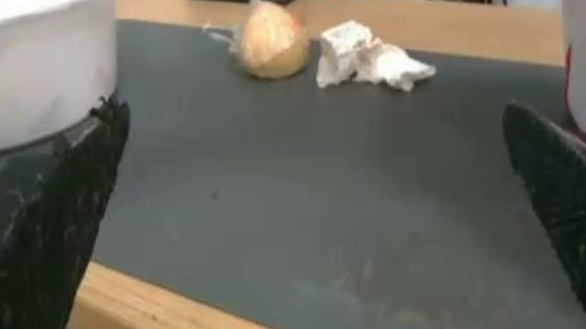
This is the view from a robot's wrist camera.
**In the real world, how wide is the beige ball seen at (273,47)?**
0.075 m

